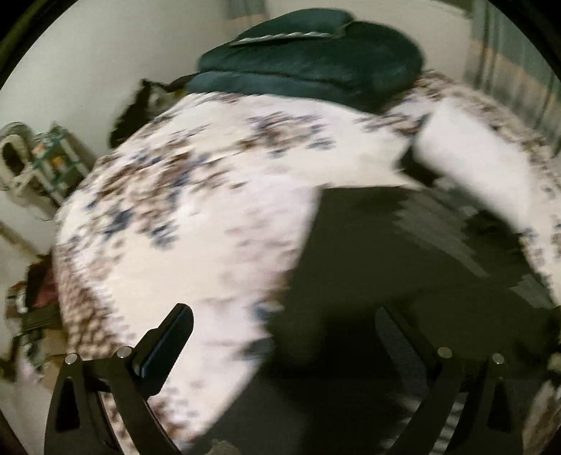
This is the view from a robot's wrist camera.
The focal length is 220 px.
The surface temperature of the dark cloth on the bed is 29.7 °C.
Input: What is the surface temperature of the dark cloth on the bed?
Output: It is 29.7 °C.
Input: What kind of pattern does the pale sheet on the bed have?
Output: It has a scattered, blotchy floral-like print.
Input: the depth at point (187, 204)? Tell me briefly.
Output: Looks like 35.5 cm.
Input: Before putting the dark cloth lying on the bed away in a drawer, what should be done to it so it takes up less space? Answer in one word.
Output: Fold
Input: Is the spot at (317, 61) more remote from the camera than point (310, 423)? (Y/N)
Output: Y
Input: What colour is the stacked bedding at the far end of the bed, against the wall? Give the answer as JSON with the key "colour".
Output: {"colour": "dark green"}
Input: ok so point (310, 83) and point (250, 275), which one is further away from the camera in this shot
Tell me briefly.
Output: My answer is point (310, 83).
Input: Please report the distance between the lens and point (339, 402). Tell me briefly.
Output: Roughly 16.7 cm.
